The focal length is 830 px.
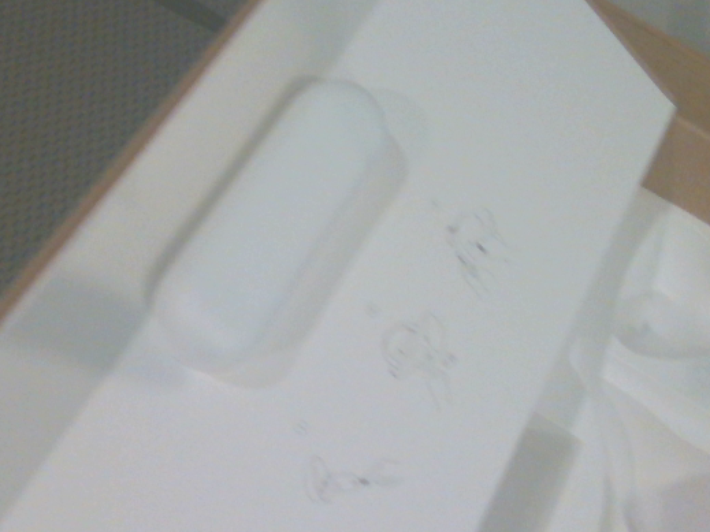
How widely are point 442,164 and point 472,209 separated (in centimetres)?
2.4

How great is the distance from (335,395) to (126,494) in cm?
8.5

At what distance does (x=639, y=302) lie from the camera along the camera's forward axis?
0.52 metres

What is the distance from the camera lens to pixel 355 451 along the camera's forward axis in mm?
321

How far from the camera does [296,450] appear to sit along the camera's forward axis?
12.17 inches

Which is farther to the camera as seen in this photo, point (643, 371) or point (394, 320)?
point (643, 371)

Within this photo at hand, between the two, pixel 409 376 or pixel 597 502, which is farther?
pixel 597 502

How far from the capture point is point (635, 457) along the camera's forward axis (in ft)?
1.56

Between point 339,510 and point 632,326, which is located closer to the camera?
point 339,510

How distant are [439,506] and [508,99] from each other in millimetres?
188

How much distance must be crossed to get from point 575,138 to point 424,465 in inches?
7.10

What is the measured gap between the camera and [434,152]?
0.36m

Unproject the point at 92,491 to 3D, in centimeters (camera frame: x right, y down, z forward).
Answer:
(-8.5, 7.3, 27.1)

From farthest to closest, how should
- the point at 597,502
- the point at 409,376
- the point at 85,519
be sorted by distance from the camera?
the point at 597,502
the point at 409,376
the point at 85,519

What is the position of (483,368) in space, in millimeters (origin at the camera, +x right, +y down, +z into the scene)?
(56, 45, 358)

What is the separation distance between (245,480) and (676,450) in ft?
0.96

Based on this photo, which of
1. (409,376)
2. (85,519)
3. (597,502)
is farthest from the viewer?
(597,502)

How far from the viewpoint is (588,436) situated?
463 mm

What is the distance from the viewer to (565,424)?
459 millimetres

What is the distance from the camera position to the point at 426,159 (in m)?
0.36

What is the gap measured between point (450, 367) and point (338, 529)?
8.2 cm

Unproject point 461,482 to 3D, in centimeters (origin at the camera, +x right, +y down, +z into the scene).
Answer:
(4.4, 9.0, 34.4)

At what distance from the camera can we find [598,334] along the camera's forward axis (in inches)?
19.11
